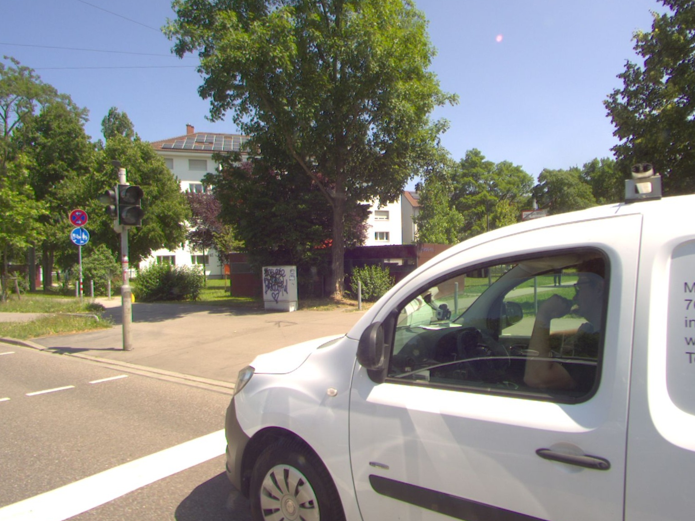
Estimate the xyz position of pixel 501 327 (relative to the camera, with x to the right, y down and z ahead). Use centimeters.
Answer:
(115, 48, 324)

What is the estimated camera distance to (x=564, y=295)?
1.64 m

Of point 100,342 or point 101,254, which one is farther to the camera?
point 101,254

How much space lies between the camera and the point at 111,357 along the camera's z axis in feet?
27.0

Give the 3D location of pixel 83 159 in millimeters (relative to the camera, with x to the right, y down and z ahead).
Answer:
(-19959, -7406, 35599)

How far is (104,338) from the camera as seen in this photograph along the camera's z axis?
10.2 meters

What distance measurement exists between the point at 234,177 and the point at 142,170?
1800cm

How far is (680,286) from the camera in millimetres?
1407

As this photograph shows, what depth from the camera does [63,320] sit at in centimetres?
1174

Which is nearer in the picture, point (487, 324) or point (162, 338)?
point (487, 324)

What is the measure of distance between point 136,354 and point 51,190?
106 feet

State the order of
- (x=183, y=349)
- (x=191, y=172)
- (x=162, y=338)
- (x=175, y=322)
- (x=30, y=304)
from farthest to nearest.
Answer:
(x=191, y=172) → (x=30, y=304) → (x=175, y=322) → (x=162, y=338) → (x=183, y=349)

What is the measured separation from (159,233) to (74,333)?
19.8 m

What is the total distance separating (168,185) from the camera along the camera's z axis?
1225 inches

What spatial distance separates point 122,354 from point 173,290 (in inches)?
485

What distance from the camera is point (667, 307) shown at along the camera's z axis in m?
1.36

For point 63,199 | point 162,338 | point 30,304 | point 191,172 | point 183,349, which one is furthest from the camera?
point 191,172

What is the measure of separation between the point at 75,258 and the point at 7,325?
64.6 ft

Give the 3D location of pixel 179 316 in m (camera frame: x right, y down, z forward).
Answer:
(-4.91, 1.60, 13.51)

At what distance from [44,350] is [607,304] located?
10566 millimetres

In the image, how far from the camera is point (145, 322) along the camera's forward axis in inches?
489

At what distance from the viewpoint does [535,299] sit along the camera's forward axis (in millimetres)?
1716

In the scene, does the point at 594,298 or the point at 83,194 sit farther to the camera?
the point at 83,194
